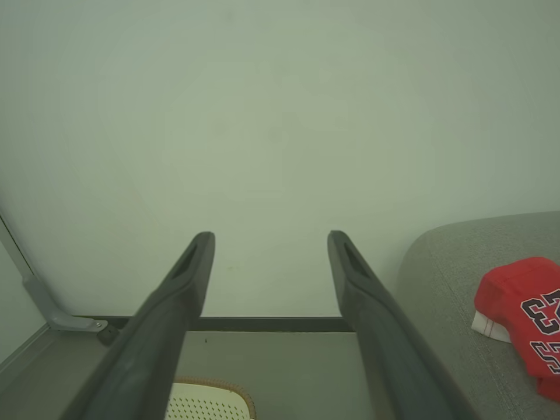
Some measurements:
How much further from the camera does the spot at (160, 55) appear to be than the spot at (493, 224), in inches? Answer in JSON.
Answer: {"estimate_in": 3.6}
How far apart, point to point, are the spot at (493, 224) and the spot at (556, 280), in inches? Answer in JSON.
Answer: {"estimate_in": 9.1}
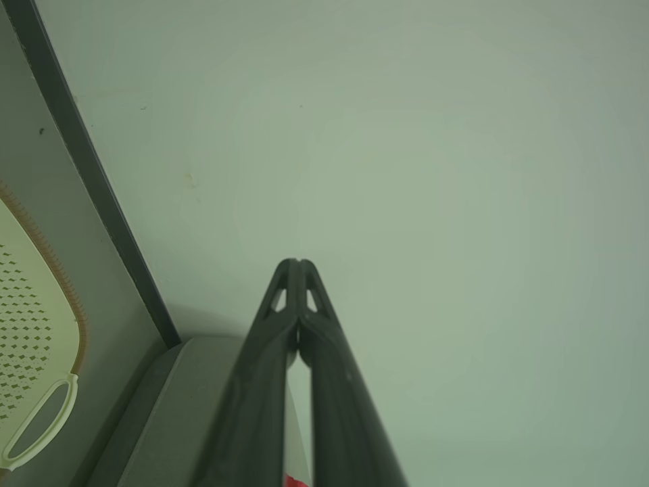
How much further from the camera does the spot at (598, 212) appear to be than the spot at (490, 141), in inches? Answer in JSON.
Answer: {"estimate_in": 1.9}
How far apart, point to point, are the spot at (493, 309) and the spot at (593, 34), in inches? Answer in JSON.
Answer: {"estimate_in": 11.3}
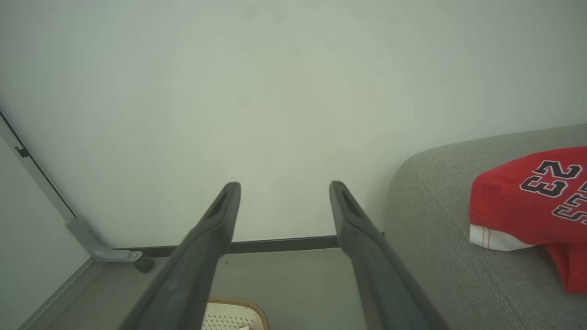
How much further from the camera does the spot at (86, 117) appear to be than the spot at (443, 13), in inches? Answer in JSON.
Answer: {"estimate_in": 7.6}
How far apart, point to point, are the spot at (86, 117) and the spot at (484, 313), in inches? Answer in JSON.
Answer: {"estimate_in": 32.9}
